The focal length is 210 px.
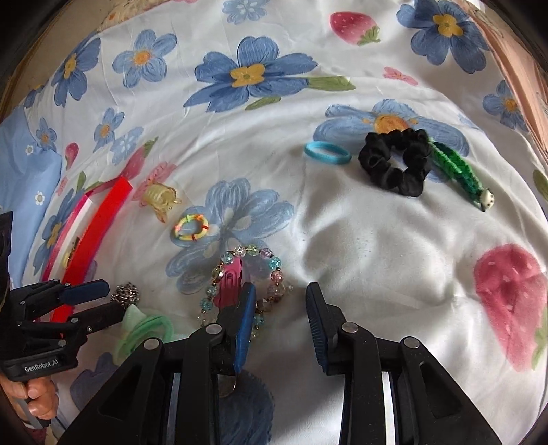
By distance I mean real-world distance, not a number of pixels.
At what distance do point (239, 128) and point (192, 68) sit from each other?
12.25 inches

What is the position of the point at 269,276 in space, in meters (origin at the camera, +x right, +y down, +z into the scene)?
(-0.005, 0.027, 0.133)

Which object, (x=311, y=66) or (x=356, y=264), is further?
(x=311, y=66)

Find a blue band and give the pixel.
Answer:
(328, 153)

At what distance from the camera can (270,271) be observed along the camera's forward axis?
13.5 cm

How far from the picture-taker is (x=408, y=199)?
0.439ft

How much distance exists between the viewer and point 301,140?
0.642 ft

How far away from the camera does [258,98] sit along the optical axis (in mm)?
296

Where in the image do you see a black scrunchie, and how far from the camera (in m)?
[395, 162], 0.145 m

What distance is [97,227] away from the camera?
0.204m

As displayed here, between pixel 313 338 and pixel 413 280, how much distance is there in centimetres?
7.2

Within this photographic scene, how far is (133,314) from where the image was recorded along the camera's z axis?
0.113 meters

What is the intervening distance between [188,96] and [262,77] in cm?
17.3

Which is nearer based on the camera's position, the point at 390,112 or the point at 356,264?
the point at 356,264

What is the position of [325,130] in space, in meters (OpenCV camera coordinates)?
(0.050, -0.109, 0.199)

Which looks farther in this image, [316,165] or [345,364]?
[316,165]

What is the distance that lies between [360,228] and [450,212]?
0.081m

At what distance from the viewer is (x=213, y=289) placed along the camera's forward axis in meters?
0.127

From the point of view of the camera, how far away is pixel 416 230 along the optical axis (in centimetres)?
12.4
